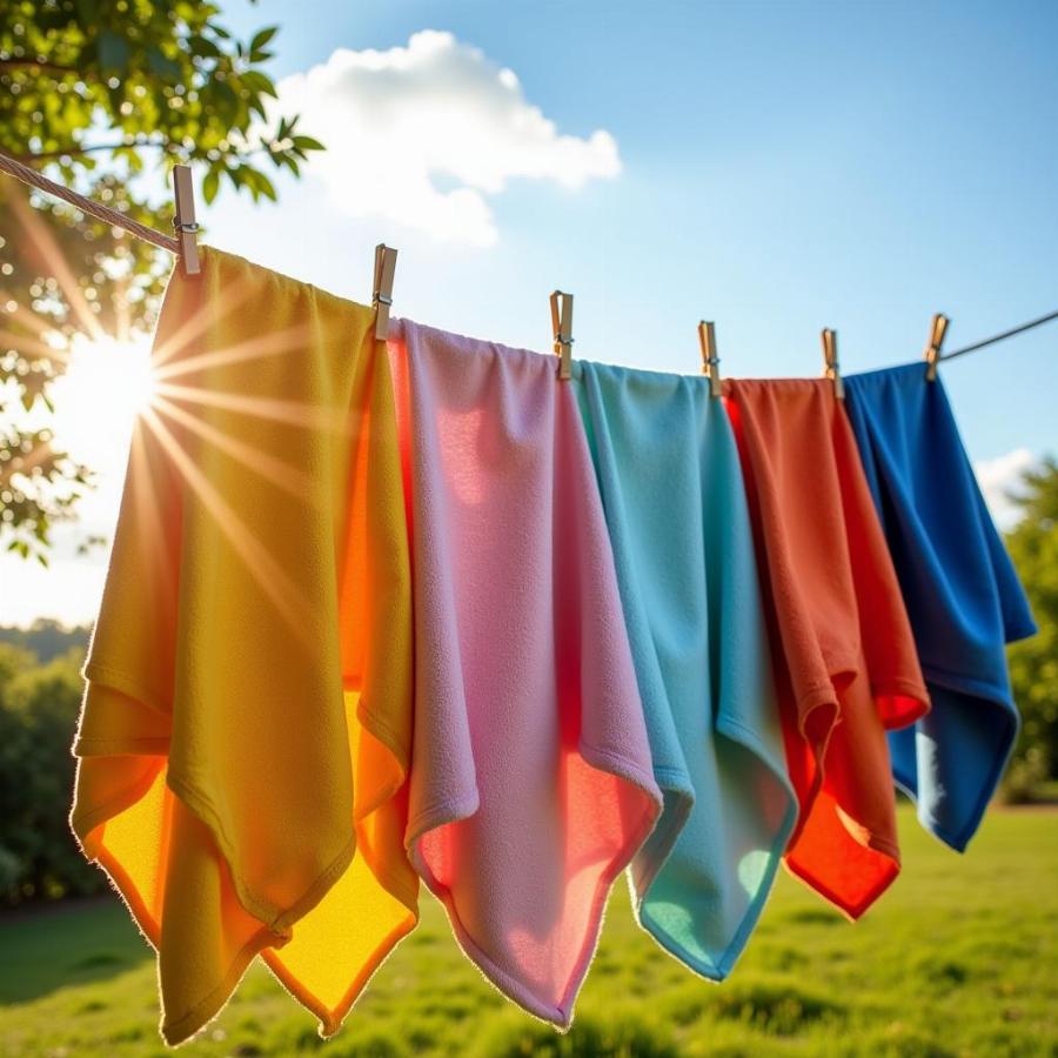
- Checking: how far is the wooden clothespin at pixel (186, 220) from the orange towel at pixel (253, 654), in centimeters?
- 31 centimeters
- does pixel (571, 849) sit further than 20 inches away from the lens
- yes
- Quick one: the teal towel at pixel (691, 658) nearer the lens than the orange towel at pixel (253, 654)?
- no
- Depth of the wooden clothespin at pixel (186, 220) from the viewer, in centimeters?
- 102 centimeters
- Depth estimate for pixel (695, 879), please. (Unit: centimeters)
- 115 centimeters
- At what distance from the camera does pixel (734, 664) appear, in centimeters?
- 118 centimeters
